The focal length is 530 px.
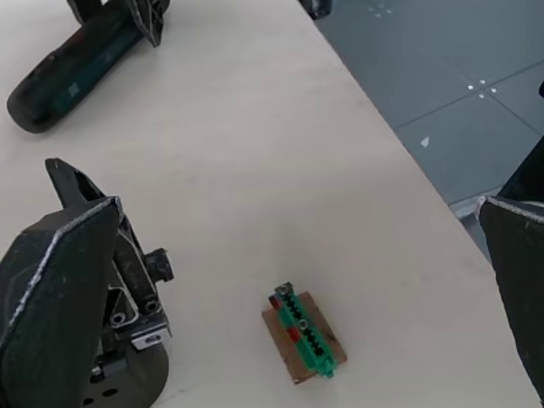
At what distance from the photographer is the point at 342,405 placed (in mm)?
243

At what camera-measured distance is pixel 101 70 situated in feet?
1.286

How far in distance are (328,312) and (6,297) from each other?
22.0 cm

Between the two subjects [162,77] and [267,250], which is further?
[162,77]

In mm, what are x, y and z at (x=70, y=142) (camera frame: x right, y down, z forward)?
(-142, -43, 364)

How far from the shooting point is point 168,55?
1.362 ft

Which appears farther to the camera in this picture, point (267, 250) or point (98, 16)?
point (98, 16)

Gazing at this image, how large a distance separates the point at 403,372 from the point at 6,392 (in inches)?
8.55

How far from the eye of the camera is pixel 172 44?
42.4 cm

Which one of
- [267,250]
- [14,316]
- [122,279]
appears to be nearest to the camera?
[14,316]

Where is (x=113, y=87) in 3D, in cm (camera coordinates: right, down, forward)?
(-12.2, -8.9, 39.8)

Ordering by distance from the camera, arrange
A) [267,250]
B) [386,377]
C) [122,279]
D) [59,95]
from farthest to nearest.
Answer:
[59,95], [267,250], [386,377], [122,279]

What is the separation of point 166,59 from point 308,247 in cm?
20.9

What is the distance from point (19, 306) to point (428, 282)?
240 millimetres

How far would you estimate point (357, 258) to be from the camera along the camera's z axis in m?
0.288

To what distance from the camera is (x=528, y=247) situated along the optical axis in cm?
8.3

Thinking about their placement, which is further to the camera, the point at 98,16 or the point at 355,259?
the point at 98,16

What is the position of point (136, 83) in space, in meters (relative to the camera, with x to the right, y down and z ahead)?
(-0.104, -0.092, 0.397)

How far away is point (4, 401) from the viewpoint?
0.059 m

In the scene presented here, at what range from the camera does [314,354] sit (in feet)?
0.802

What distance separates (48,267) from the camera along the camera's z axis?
69 mm

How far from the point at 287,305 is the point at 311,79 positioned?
187mm

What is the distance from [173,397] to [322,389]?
7.0cm
